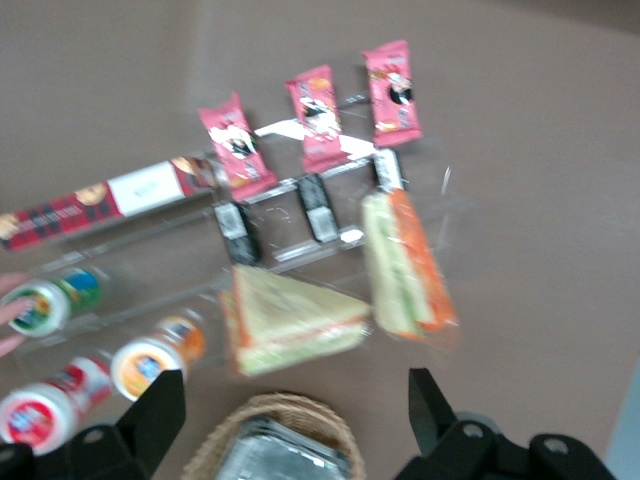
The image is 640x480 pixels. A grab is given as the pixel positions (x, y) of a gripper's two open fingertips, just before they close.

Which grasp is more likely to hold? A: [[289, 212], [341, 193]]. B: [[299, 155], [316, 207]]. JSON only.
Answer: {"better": "A", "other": "finger_hits_object"}

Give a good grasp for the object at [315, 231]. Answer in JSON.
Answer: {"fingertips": [[296, 218], [340, 201]]}

